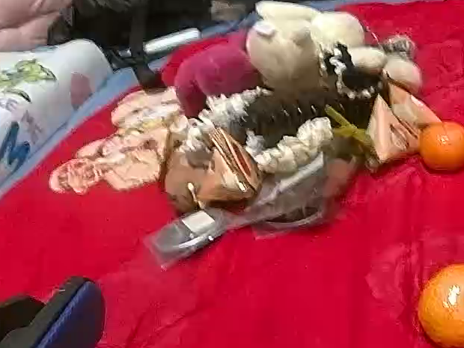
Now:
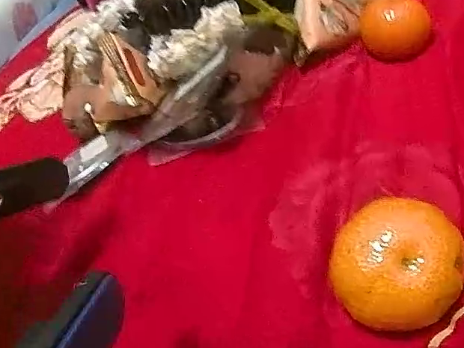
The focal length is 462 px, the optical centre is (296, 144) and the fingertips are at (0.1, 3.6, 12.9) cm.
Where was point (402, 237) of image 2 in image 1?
out of view
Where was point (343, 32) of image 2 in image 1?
[405, 148]
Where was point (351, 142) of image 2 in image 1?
[417, 231]
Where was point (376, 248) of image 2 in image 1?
[452, 294]
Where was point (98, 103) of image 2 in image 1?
[204, 185]
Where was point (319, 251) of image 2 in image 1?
[404, 301]
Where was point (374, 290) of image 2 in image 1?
[452, 319]
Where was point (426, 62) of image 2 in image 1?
out of view
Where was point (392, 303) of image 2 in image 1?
out of view
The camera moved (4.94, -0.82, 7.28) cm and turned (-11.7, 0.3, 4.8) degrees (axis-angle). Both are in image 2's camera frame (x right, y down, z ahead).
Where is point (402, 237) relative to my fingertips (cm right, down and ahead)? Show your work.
Same point in image 1: out of view, so can't triangulate
Depth ≈ 12.3 cm
Right of the camera = (x − centre x) × depth ÷ focal length = (402 − 296) × 12.3 ÷ 462 = 2.8 cm
Down from the camera = (y − centre y) × depth ÷ focal length = (237 − 144) × 12.3 ÷ 462 = 2.5 cm
From the fingertips = (right, down, depth) − fingertips = (2.8, 2.5, 12.3) − (0.1, 3.6, 12.9) = (2.7, -1.1, -0.6) cm
Between the fingers? maybe
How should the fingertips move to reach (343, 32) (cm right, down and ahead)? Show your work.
Same point in image 1: (405, 148)
Lens distortion: small
Corrected for the turn = (405, 148) rotated by (11.7, -0.3, -4.8) degrees = (401, 43)
Shift in x = 401 − 343 = 58 px
Pixels from centre = 401 − 296 = 105 px
Depth = (focal length × move right − pixels from centre × move ahead) ÷ shift = (462 × 4.94 − 105 × 7.28) ÷ 58 = (2282.28 − 764.4) ÷ 58 = 1517.88 ÷ 58 = 26.2 cm
Right of the camera ≈ 2.7 cm
Down from the camera ≈ -6.5 cm
From the fingertips = (right, down, depth) − fingertips = (2.7, -6.5, 26.2) − (0.1, 3.6, 12.9) = (2.6, -10.1, 13.3) cm
Between the fingers? no
